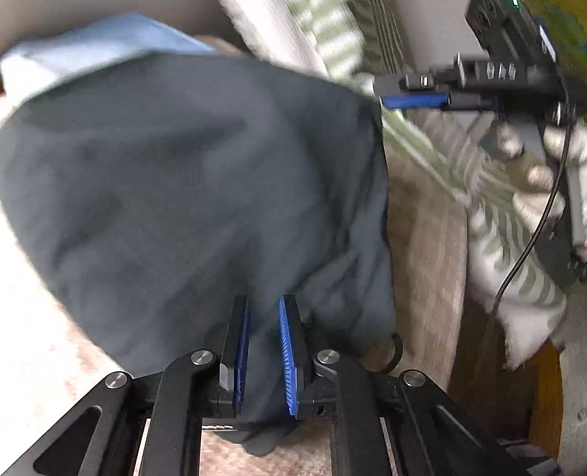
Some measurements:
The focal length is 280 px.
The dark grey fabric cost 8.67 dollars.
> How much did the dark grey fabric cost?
8.67 dollars
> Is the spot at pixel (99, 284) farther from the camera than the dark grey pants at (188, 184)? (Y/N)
N
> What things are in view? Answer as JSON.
["dark grey fabric", "black gripper with blue-lined fingers", "second black robot gripper", "light blue cloth", "green-and-white striped fabric", "pale patterned surface", "black cable"]
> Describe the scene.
A dark grey piece of fabric, possibly a garment, is spread over a pale patterned surface. A black gripper with blue-lined fingers is at the bottom, and another black robot gripper reaches in from the upper right. Light blue cloth and green-and-white striped fabric are in the background.
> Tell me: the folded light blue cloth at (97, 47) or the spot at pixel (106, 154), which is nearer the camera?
The spot at pixel (106, 154) is the nearer one.
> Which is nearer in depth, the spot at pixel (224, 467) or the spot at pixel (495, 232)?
It looks like the spot at pixel (224, 467) is nearer.
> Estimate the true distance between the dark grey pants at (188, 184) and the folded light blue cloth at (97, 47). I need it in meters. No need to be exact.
Estimated: 0.28 m.
